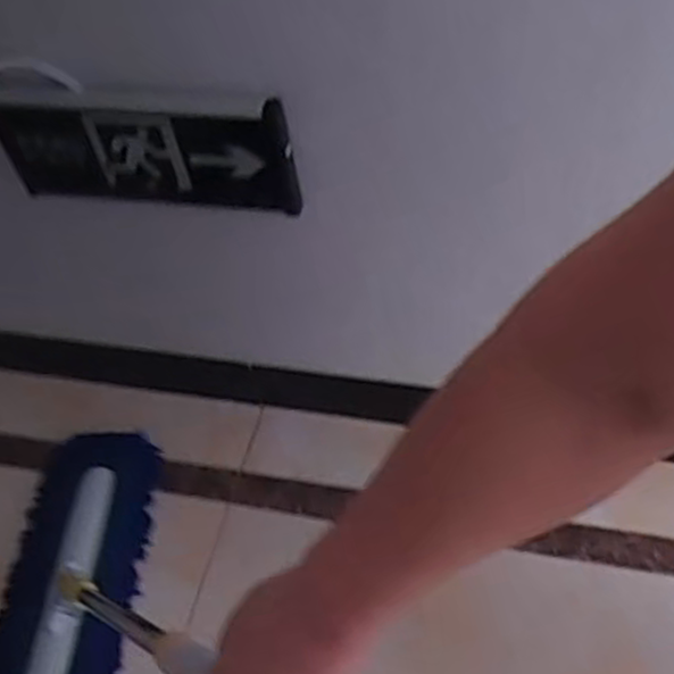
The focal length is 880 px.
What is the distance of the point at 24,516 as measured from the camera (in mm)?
1161

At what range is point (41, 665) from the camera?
3.343ft

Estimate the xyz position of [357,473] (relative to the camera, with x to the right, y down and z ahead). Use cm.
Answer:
(2.8, 18.5, 119.0)

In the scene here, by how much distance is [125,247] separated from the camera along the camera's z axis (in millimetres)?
1028

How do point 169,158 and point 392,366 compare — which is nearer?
point 169,158

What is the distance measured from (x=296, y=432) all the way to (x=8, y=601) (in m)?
0.425

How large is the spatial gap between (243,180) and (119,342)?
40.3 centimetres

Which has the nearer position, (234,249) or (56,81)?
(56,81)

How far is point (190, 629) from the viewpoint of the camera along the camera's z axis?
107.5 cm

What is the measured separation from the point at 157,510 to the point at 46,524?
0.145 meters

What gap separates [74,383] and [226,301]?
362 mm

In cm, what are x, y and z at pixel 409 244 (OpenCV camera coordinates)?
(8.0, -10.2, 97.0)

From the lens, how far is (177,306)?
111.1 cm

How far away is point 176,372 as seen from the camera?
48.46 inches

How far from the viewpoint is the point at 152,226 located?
989 millimetres

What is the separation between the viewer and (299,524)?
3.746 feet

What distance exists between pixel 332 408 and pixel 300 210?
1.217 ft

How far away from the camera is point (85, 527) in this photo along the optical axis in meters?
1.119

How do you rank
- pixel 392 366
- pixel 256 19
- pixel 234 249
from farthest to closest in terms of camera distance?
1. pixel 392 366
2. pixel 234 249
3. pixel 256 19

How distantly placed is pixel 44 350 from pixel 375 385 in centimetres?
47.8

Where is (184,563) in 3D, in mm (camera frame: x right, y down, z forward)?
(-194, 289, 1124)

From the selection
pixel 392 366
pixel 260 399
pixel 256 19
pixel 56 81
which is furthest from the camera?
pixel 260 399

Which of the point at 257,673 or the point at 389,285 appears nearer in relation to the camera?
the point at 257,673
